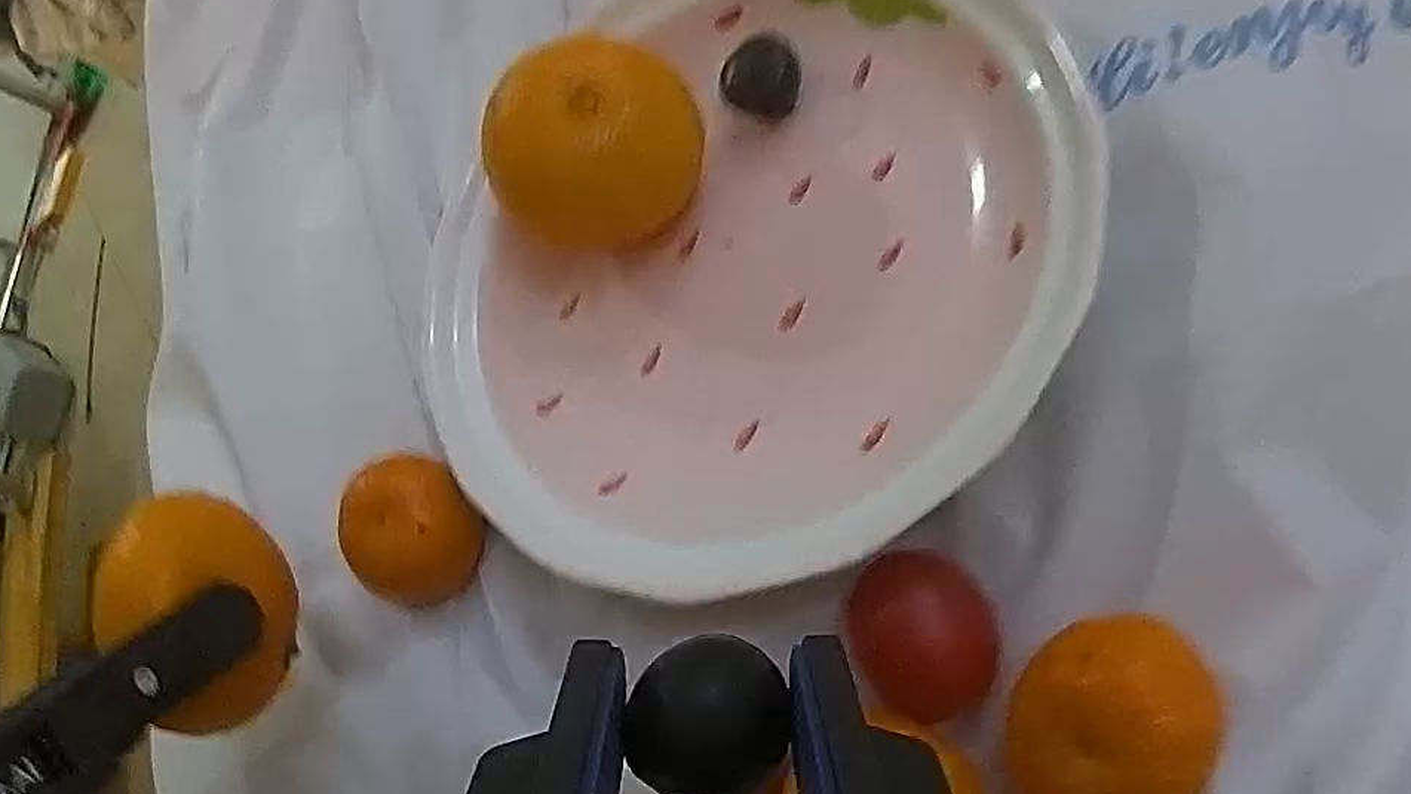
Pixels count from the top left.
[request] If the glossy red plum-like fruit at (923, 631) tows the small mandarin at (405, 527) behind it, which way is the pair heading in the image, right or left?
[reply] Right
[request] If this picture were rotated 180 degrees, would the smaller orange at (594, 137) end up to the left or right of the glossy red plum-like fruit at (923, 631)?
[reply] Right
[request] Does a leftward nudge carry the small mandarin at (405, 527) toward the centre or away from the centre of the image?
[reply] Away from the centre
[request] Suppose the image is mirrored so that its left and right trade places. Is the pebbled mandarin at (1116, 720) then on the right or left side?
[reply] Left
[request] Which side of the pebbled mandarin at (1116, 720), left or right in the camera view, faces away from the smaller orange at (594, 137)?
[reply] Right
